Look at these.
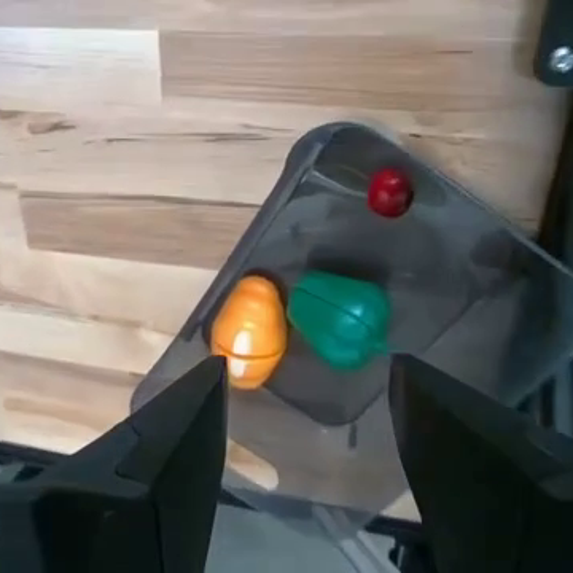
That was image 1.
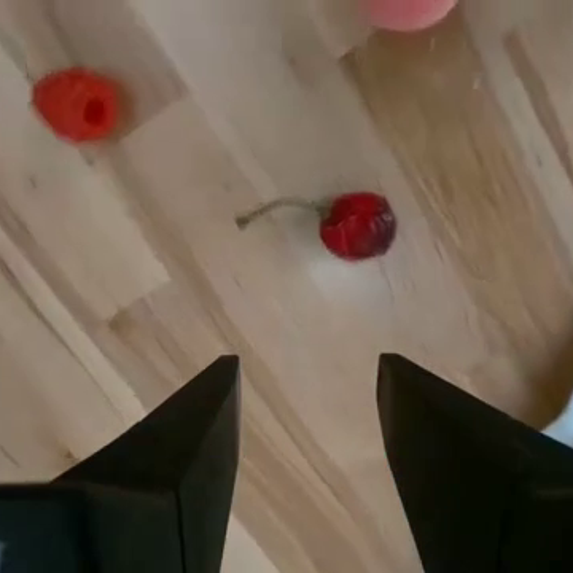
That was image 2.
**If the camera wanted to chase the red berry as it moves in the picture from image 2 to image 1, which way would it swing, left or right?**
right

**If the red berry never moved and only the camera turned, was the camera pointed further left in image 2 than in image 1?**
no

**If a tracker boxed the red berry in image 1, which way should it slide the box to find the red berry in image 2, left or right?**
left

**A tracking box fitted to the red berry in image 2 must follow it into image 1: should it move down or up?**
down

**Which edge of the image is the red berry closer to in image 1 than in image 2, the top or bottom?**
bottom

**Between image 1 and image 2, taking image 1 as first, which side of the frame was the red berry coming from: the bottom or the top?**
the bottom

